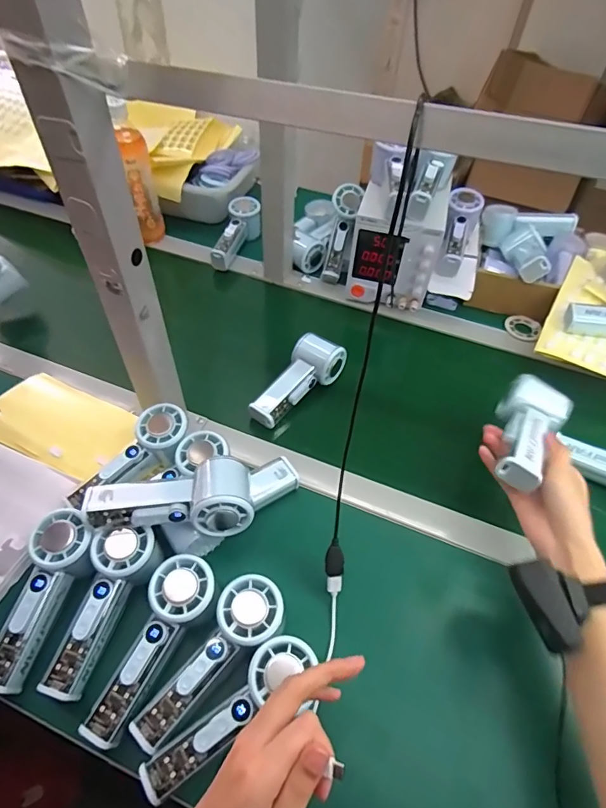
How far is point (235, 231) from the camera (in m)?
0.777
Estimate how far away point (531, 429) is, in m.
0.455
